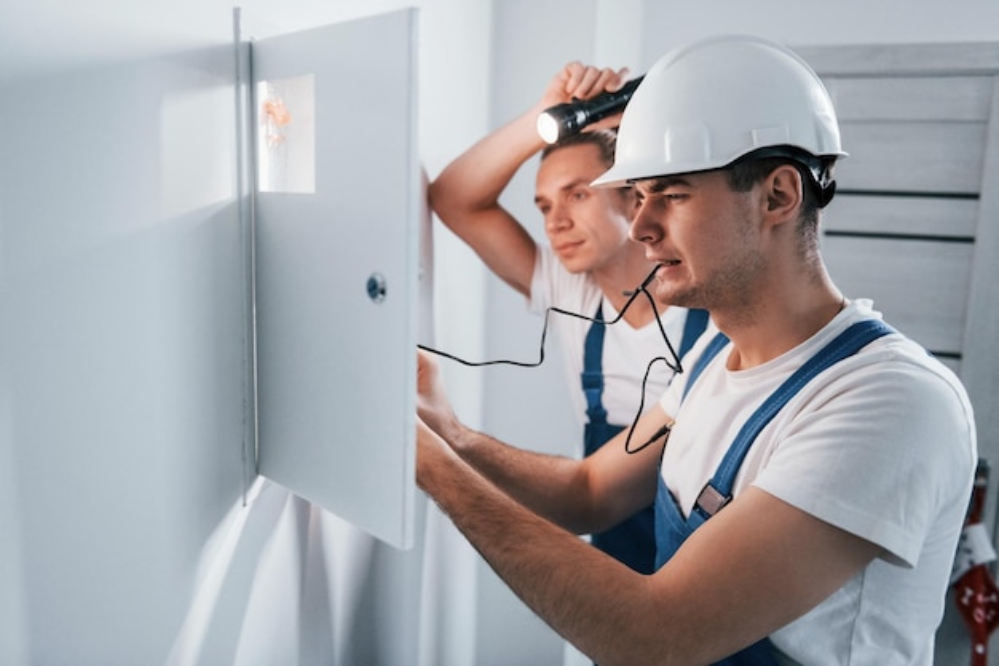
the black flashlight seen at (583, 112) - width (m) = 0.04
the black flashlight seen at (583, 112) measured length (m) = 0.17
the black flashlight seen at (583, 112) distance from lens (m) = 1.60
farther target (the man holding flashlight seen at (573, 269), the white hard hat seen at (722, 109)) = man holding flashlight
